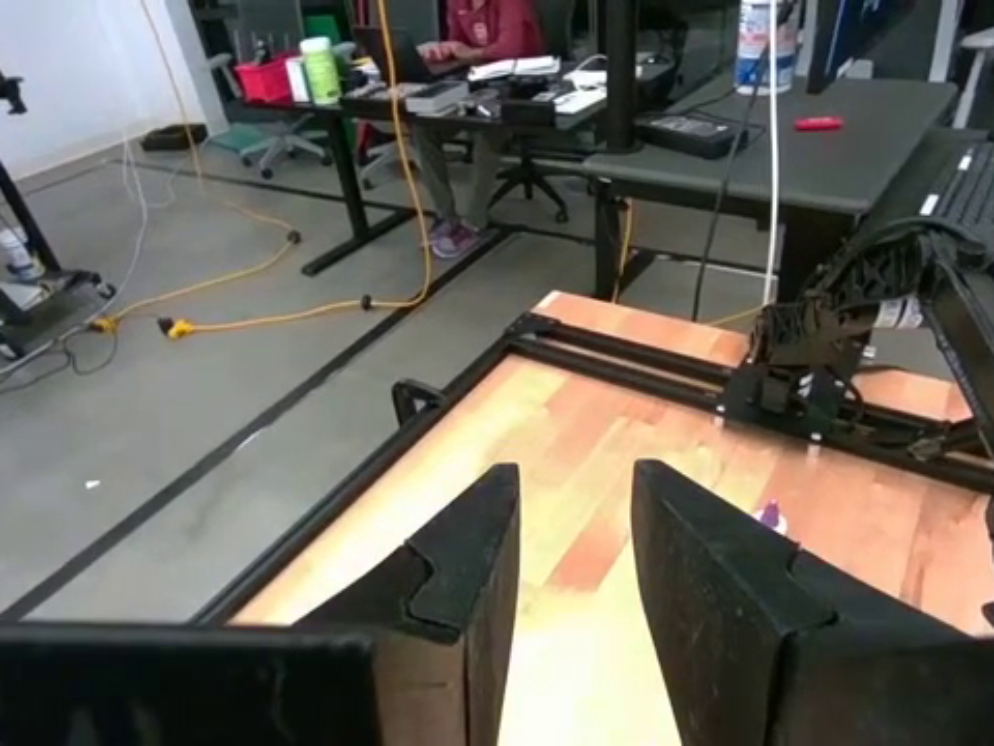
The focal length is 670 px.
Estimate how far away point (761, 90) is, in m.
1.249
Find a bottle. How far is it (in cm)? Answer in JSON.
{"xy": [23, 262], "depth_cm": 316.6}
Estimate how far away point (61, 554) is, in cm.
194.3
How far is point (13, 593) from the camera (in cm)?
184.6
